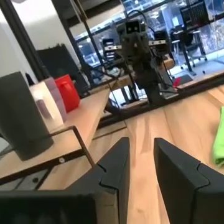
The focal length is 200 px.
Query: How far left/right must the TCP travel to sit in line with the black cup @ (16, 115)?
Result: left 172 millimeters
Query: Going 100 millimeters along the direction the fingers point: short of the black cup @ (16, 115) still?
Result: yes
